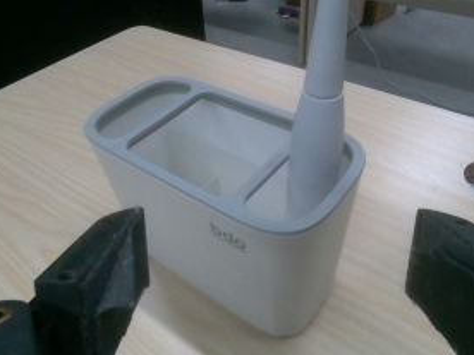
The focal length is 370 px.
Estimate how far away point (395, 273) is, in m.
0.261
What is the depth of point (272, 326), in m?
0.221
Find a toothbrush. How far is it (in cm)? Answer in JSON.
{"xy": [318, 127], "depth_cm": 15.4}
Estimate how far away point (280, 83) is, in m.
0.452
